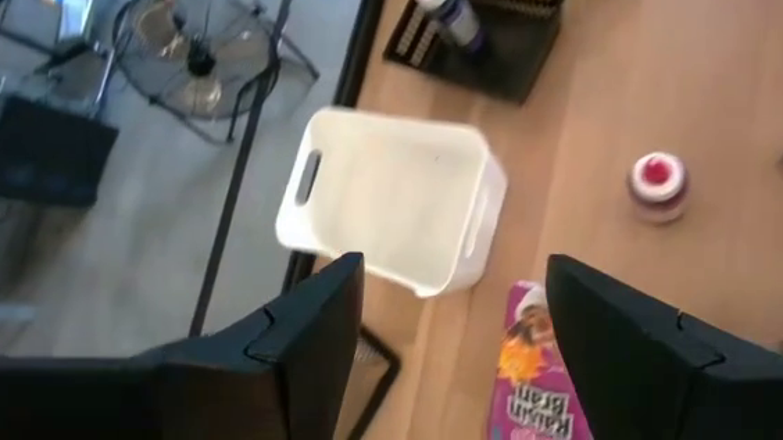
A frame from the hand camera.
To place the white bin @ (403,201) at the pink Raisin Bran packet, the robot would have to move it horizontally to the right in the image.
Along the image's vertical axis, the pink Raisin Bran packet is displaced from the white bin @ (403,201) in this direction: down.
